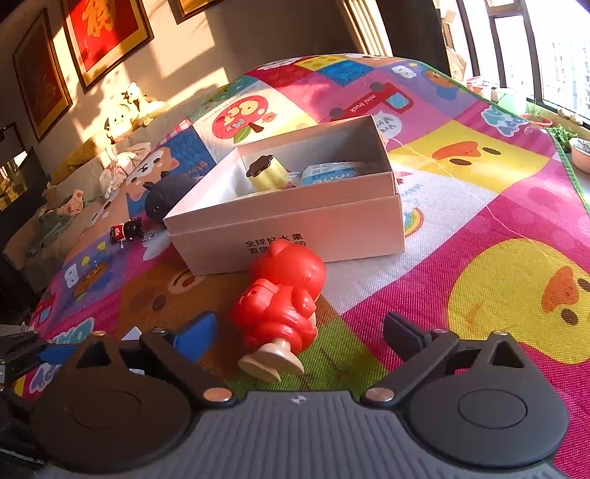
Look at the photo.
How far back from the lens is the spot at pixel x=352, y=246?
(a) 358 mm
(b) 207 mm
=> (b) 207 mm
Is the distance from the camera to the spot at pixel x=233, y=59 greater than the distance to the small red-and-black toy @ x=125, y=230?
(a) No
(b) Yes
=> (b) Yes
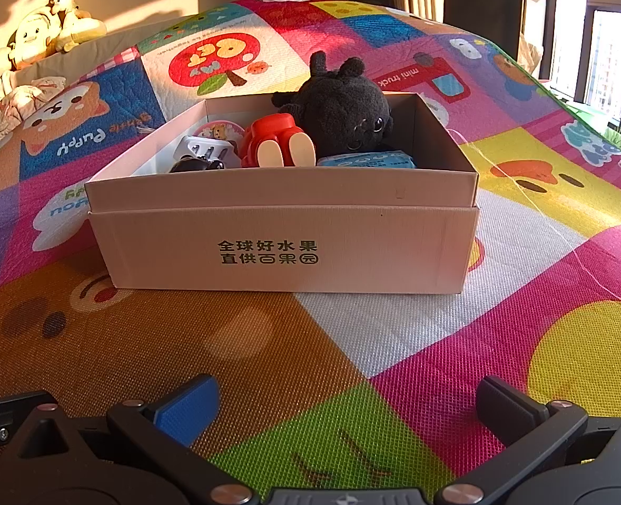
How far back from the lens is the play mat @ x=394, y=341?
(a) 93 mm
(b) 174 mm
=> (b) 174 mm
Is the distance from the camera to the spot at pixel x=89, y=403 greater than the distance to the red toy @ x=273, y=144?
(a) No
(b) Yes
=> (a) No
